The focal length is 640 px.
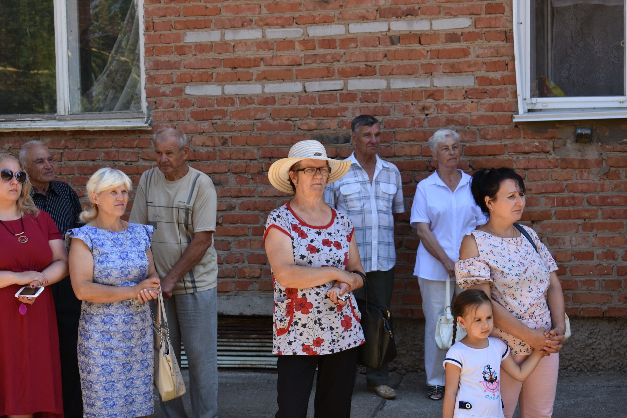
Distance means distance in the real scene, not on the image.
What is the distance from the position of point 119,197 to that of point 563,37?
367 cm

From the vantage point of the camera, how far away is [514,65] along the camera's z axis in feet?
16.2

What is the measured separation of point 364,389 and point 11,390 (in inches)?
99.3

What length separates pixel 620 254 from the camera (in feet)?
16.0

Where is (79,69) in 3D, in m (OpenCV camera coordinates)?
(-2.10, -1.26, 5.71)

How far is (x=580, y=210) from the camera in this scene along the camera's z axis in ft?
16.2

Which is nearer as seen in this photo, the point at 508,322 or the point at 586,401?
the point at 508,322

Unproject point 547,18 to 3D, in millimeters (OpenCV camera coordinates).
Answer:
(1872, -1523, 5090)

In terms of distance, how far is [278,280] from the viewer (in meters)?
3.23

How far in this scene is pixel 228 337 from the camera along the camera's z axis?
17.9 feet

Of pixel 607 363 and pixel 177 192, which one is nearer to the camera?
pixel 177 192

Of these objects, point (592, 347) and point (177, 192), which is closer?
point (177, 192)

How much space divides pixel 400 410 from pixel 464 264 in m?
1.69

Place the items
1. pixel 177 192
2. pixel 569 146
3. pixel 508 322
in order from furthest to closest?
pixel 569 146, pixel 177 192, pixel 508 322

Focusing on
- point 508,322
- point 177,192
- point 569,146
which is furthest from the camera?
point 569,146

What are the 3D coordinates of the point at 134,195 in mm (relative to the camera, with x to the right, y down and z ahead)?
(-1498, -111, 5336)

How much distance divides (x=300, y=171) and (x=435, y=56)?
2.16 metres

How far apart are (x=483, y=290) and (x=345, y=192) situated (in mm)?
1780

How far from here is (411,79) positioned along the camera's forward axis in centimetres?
507

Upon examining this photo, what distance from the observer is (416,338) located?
205 inches

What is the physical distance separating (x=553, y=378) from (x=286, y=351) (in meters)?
1.41

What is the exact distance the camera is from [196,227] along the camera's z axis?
410 cm

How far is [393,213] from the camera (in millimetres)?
4984
